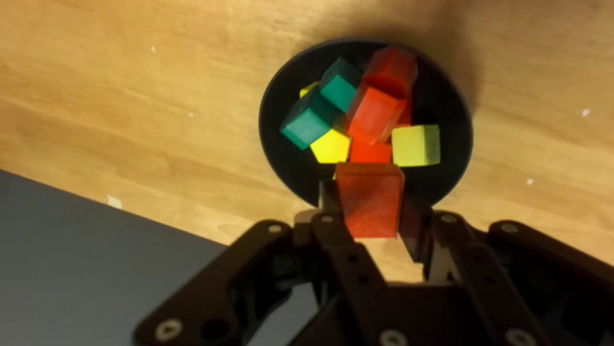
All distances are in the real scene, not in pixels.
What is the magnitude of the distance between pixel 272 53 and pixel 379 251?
0.27 m

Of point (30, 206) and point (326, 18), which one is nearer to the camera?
point (326, 18)

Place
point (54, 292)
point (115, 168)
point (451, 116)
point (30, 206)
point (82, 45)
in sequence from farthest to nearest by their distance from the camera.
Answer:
point (30, 206)
point (54, 292)
point (115, 168)
point (82, 45)
point (451, 116)

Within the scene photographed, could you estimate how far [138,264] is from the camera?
0.62m

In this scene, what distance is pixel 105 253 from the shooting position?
61.5 cm

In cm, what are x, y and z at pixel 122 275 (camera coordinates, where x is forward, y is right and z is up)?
(60.5, -32.0, -17.2)

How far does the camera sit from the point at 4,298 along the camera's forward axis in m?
0.54

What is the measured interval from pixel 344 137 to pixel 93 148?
1.199 feet

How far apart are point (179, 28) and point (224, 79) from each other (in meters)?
0.06

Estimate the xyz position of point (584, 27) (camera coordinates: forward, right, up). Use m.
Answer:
(0.252, 0.197, 0.105)

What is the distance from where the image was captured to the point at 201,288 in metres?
0.09

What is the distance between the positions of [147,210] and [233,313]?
0.50 metres

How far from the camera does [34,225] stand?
0.60 metres

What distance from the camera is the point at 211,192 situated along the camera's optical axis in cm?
46.7

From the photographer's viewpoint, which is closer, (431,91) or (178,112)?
(431,91)

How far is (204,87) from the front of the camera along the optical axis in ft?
1.21

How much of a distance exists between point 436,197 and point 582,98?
0.14m

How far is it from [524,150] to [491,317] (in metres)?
0.29

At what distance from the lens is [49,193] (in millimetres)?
637

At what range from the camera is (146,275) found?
616 mm

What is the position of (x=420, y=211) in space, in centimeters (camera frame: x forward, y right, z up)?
(13.7, 4.4, -1.4)

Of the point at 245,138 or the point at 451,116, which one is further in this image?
the point at 245,138

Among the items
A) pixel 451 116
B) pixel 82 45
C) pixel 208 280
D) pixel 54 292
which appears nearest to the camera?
pixel 208 280
